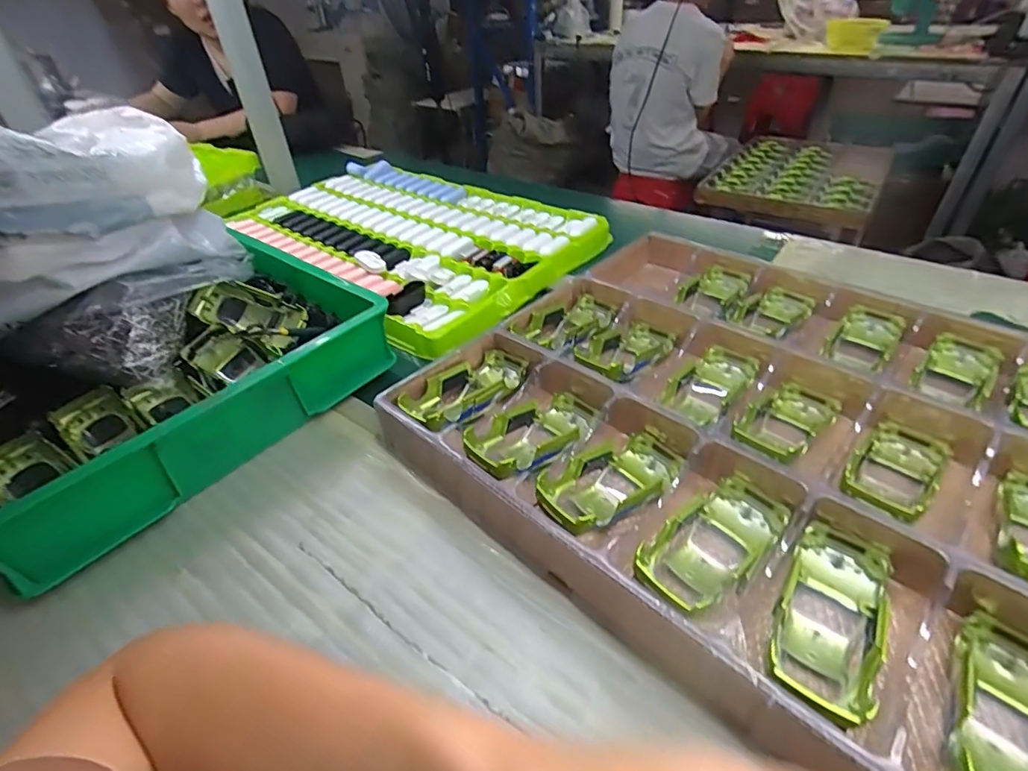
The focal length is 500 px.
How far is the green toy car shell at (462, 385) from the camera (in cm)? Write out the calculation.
Edge pixels: (412, 417), (526, 360)
Actual span: about 12.2 cm
Span in the image = sqrt((526 - 412)^2 + (417 - 360)^2) = 127 px
Distance from the camera = focal length * actual span / span in the image = 500 * 12.2 / 127 = 48.0 cm
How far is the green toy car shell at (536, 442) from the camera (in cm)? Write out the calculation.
Edge pixels: (472, 460), (588, 406)
Actual span: about 10.9 cm
Span in the image = sqrt((588 - 472)^2 + (460 - 406)^2) = 128 px
Distance from the camera = focal length * actual span / span in the image = 500 * 10.9 / 128 = 42.6 cm
